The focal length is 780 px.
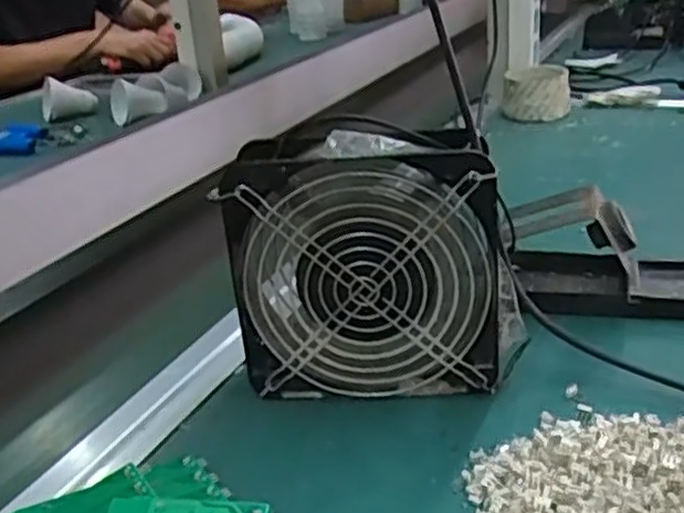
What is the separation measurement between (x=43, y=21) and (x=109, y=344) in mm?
1488

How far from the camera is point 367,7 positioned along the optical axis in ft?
7.68

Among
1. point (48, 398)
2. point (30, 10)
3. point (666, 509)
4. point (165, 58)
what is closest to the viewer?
point (666, 509)

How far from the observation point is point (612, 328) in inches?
20.07

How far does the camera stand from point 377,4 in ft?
7.56

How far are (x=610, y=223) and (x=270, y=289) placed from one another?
24.3cm

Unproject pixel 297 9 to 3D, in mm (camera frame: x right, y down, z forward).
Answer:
(-119, -666, 2104)

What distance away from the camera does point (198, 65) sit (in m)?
1.34

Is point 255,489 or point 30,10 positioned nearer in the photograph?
point 255,489

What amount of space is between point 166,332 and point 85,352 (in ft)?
0.23

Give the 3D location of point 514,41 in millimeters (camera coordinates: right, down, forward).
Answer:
(249, -310, 1115)

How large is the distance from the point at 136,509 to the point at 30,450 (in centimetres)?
34.0

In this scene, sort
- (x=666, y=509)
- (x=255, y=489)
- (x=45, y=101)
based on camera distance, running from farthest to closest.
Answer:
(x=45, y=101), (x=255, y=489), (x=666, y=509)

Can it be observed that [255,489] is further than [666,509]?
Yes

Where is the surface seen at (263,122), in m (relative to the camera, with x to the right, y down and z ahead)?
(-0.094, -0.162, 0.942)

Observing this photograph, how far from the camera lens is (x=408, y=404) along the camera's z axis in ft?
1.52

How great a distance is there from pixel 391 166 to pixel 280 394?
157 mm

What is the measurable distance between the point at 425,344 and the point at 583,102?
78.9 centimetres

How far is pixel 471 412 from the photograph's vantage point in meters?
0.45

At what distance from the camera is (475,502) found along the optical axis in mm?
374

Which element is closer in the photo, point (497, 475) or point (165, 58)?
point (497, 475)

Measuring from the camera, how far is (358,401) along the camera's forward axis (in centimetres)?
46.6

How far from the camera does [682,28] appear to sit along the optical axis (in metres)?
1.50
